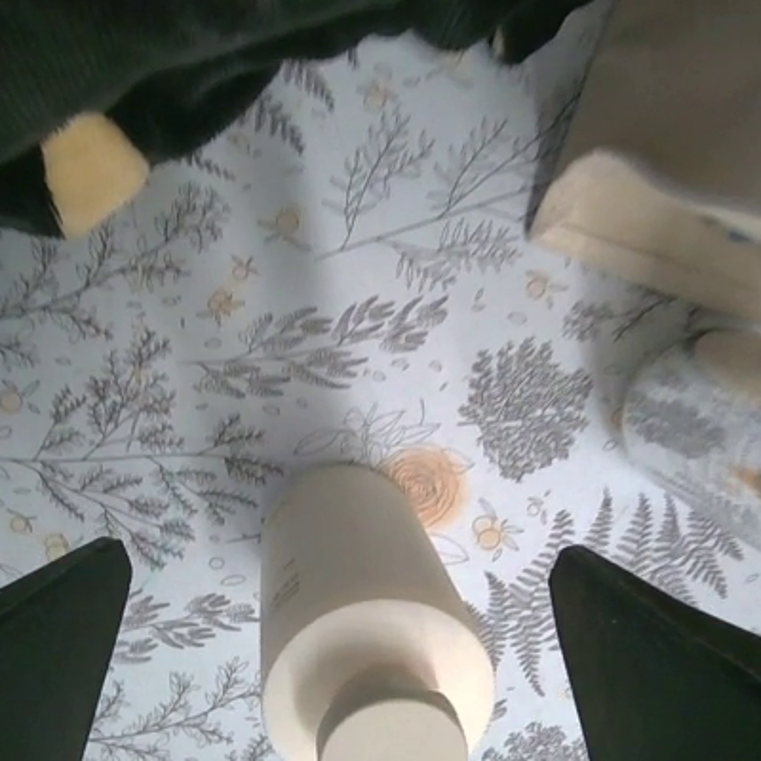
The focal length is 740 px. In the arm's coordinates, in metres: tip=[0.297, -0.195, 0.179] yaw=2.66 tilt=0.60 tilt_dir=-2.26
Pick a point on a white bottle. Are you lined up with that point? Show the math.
White bottle: pixel (375, 666)
Where the gripper would land if lowered straight down: (281, 392)
Error right in the image ~ 0.017 m
Error up in the image ~ -0.051 m
Image right, in the arm's axes = (cos(yaw), sin(yaw)) = (cos(2.66), sin(2.66)) = (-0.886, 0.463)
Image up, in the arm's axes = (-sin(yaw), cos(yaw)) = (-0.463, -0.886)
Move = error right * image right + error up * image up = 0.017 * (-0.886, 0.463) + (-0.051) * (-0.463, -0.886) = (0.009, 0.053) m
Target = tip + move = (0.297, -0.195) + (0.009, 0.053) = (0.306, -0.142) m
Length of the move = sqrt(0.009**2 + 0.053**2) = 0.054 m
Lined up (within 0.02 m)? 0.054 >= 0.02, so no
